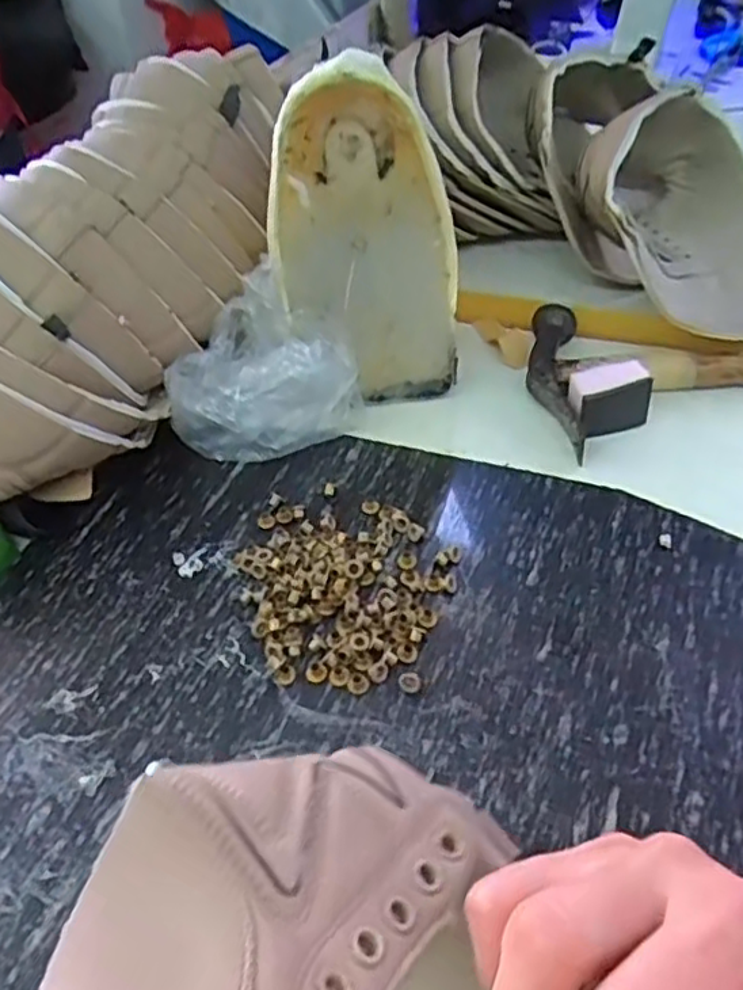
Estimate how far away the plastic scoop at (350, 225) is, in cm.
48.5
